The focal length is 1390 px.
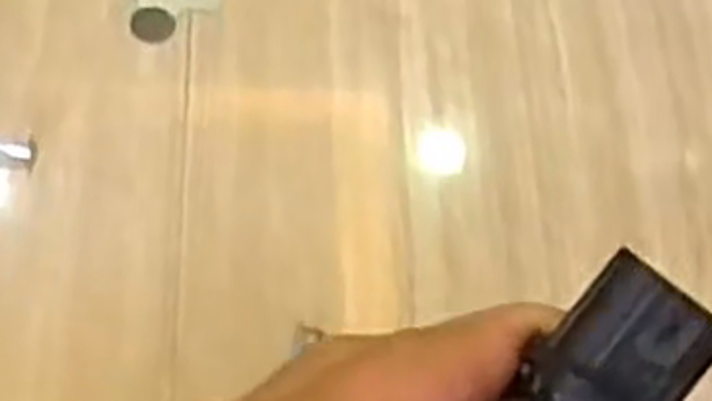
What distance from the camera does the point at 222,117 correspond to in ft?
2.92

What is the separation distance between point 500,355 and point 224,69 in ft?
2.32

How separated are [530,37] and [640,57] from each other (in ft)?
0.25

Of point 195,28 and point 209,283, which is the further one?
point 195,28

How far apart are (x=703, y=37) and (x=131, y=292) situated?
437 millimetres

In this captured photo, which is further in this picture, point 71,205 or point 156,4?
point 156,4

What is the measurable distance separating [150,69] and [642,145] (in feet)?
1.07

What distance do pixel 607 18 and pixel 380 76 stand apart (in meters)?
0.17

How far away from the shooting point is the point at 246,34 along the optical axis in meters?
0.93

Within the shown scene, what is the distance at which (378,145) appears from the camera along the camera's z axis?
0.89 meters

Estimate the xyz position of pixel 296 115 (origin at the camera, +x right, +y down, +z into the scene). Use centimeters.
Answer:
(-3.8, -5.5, 89.8)

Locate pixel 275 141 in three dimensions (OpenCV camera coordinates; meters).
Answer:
(-0.051, -0.038, 0.885)

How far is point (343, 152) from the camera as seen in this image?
0.88m

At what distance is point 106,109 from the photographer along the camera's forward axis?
0.88 meters

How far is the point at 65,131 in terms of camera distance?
2.861 ft

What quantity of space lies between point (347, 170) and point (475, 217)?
86mm

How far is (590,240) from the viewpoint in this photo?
0.86m

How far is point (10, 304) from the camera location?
0.81m

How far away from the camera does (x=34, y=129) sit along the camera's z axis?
86.7 cm

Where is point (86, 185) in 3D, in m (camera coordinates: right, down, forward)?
(-0.165, -0.009, 0.853)
